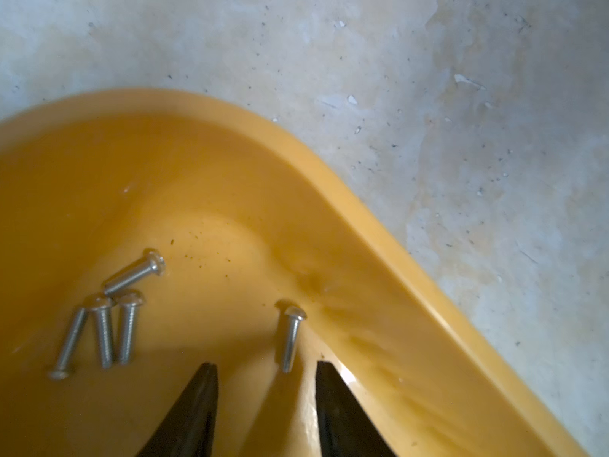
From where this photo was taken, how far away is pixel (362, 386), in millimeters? Approximately 113 millimeters.
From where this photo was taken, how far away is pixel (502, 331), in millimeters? Approximately 135 millimeters.
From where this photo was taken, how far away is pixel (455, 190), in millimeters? Approximately 143 millimeters.
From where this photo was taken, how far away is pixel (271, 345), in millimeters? Approximately 107 millimeters.
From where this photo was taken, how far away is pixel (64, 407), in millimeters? Approximately 85 millimeters.
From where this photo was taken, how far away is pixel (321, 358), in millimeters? Approximately 111 millimeters.
